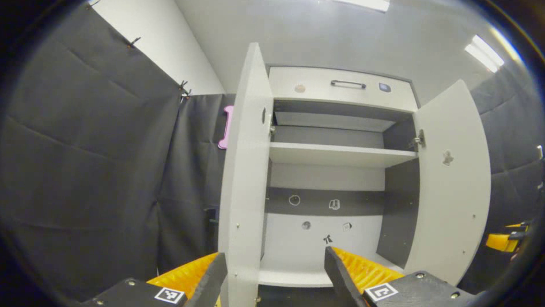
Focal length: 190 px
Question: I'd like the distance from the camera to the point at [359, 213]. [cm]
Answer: 66.3 cm

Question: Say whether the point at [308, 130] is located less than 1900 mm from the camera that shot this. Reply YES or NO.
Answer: YES

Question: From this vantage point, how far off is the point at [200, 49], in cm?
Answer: 177.2 cm

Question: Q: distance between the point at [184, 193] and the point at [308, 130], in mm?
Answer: 731 mm

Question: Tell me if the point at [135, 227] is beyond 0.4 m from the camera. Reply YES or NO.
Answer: YES

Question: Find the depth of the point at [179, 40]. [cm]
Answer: 134.5 cm

